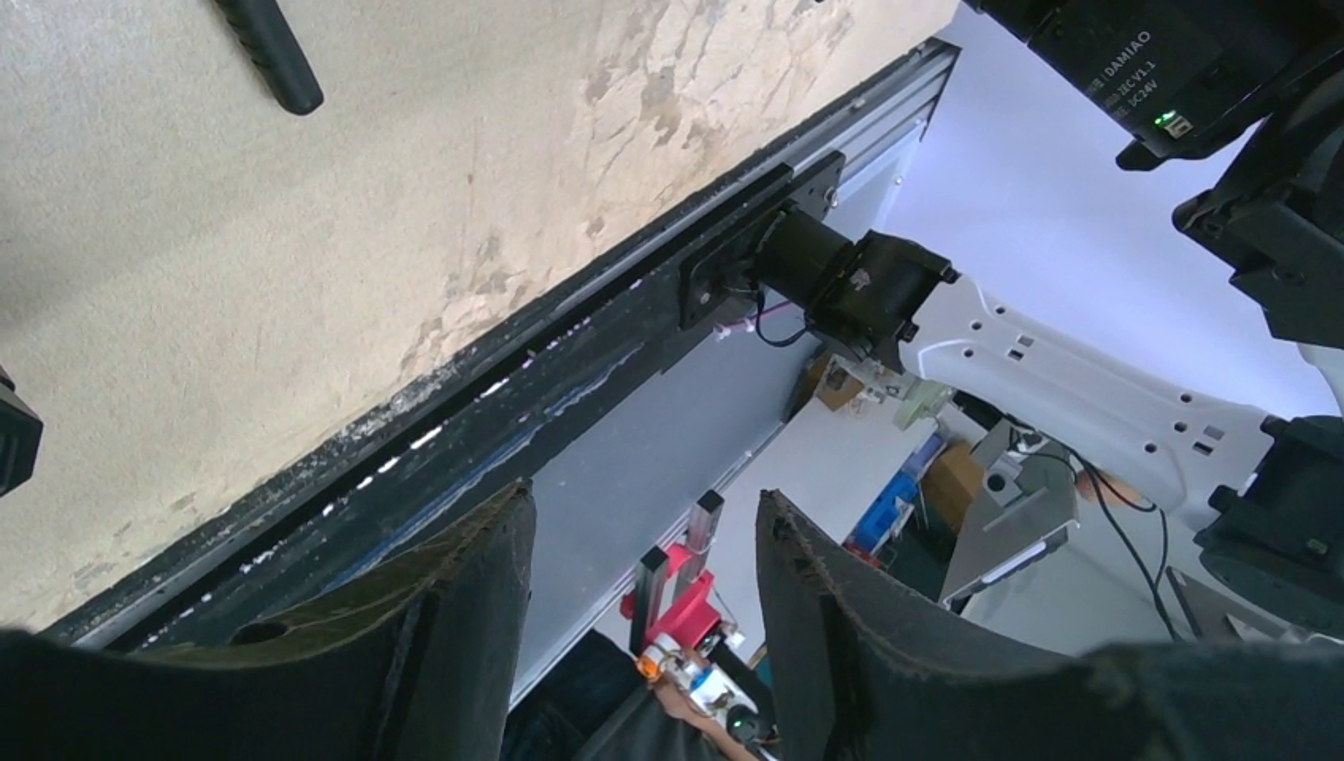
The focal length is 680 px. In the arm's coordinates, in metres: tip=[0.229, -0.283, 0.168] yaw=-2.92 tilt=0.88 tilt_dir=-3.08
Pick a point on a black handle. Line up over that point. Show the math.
Black handle: at (268, 46)
Where the gripper would land: (249, 180)
Gap right in the image: about 0.019 m
Gap up in the image: about 0.039 m
Image right, in the arm's axes = (cos(yaw), sin(yaw)) = (cos(-2.92), sin(-2.92)) = (-0.976, -0.220)
Image up, in the arm's axes = (-sin(yaw), cos(yaw)) = (0.220, -0.976)
Move = gap right * image right + gap up * image up = 0.019 * (-0.976, -0.220) + 0.039 * (0.220, -0.976) = (-0.010, -0.042) m
New position = tip + move = (0.229, -0.283) + (-0.010, -0.042) = (0.219, -0.325) m
Distance to move = sqrt((-0.010)^2 + (-0.042)^2) = 0.043 m
Already lined up (within 0.02 m)? 0.043 >= 0.02, so no
